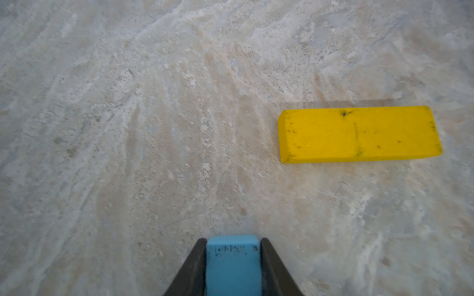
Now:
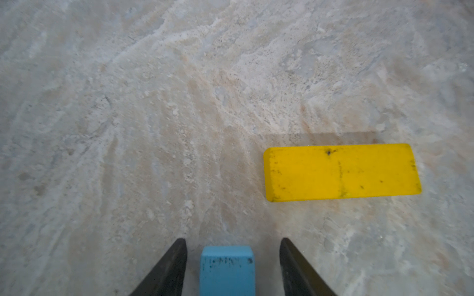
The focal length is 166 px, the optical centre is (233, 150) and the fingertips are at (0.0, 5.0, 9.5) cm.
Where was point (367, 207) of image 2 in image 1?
[384, 172]
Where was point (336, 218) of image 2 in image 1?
[351, 182]
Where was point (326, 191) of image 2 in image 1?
[341, 150]
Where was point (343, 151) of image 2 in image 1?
[358, 113]
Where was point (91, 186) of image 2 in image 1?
[116, 149]
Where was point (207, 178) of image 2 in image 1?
[223, 143]
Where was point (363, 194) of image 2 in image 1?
[379, 154]
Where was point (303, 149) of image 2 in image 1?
[318, 110]
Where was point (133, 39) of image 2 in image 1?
[153, 18]
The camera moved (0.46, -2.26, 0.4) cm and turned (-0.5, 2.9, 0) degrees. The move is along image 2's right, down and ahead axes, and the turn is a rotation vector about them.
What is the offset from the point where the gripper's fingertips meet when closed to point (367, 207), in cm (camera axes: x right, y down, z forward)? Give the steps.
In image 1: (384, 172)
Lens distortion: small
Corrected for the turn = (384, 172) rotated by (0.5, -2.9, 0) degrees = (369, 170)
Shift in y = 170 - 207 = -37 px
Pixels from centre = 170 - 150 = 20 px
Depth = (focal length × move down - pixels from centre × move ahead) / shift = (166 × (-2.26) - 20 × 0.4) / (-37) = (-375.16 - 8) / (-37) = -383.16 / (-37) = 10.4 cm
Right of the camera ≈ 8.4 cm
Down from the camera ≈ 3.3 cm
Offset = (right, down, depth) - fingertips = (8.4, 3.3, 10.4) - (0.0, 5.0, 9.5) = (8.4, -1.7, 0.9) cm
Would closing now pinch that exact spot? no
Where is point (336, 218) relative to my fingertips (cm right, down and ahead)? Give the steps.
In image 1: (351, 182)
Lens distortion: small
Corrected for the turn = (351, 182) rotated by (0.5, -2.9, 0) degrees = (339, 179)
Shift in y = 179 - 218 = -39 px
Pixels from centre = 179 - 150 = 29 px
Depth = (focal length × move down - pixels from centre × move ahead) / shift = (166 × (-2.26) - 29 × 0.4) / (-39) = (-375.16 - 11.6) / (-39) = -386.76 / (-39) = 9.9 cm
Right of the camera ≈ 6.1 cm
Down from the camera ≈ 3.8 cm
Offset = (right, down, depth) - fingertips = (6.1, 3.8, 9.9) - (0.0, 5.0, 9.5) = (6.1, -1.2, 0.4) cm
Would closing now pinch that exact spot? no
